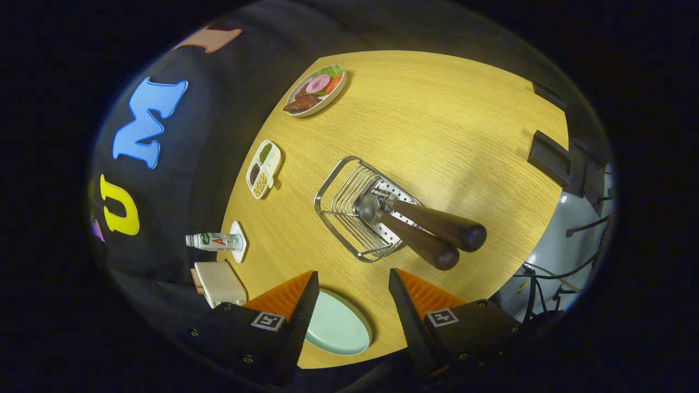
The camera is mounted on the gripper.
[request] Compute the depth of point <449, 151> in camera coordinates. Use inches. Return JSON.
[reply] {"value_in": 7.9}
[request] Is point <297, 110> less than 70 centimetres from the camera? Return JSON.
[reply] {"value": true}
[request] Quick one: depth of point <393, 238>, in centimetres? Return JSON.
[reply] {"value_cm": 21.7}
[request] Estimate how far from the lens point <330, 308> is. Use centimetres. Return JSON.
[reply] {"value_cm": 25.5}
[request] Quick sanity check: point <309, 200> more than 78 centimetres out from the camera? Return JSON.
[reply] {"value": false}
